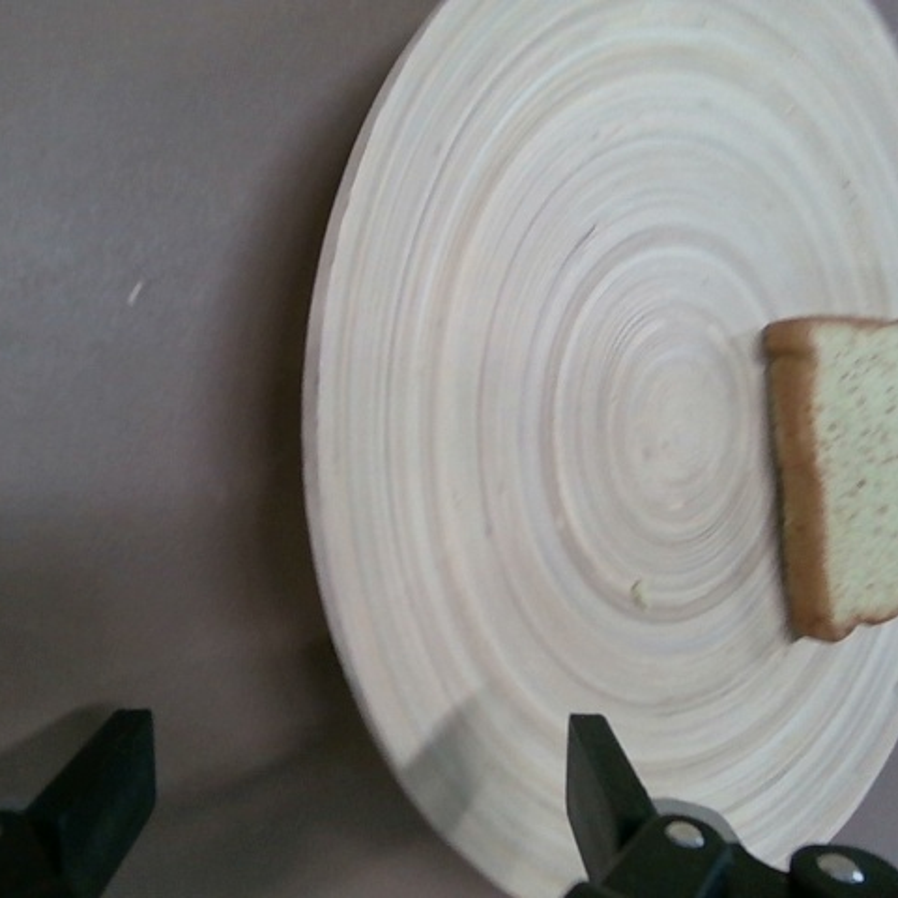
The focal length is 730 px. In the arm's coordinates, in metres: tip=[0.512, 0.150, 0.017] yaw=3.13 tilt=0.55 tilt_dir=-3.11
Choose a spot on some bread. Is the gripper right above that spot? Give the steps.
Bread: at (885, 410)
Where the gripper would land: (362, 730)
Gap right in the picture ≈ 0.210 m
Gap up in the picture ≈ 0.069 m
Picture right, in the arm's axes = (cos(yaw), sin(yaw)) = (cos(3.13), sin(3.13)) = (-1.000, 0.012)
Picture up, in the arm's axes = (-sin(yaw), cos(yaw)) = (-0.012, -1.000)
Move = gap right × picture right + gap up × picture up = 0.210 × (-1.000, 0.012) + 0.069 × (-0.012, -1.000) = (-0.211, -0.066) m
New position = tip + move = (0.512, 0.150) + (-0.211, -0.066) = (0.301, 0.084) m
Length of the move = √((-0.211)² + (-0.066)²) = 0.221 m
Lined up (within 0.02 m)? 0.221 ≥ 0.02, so no
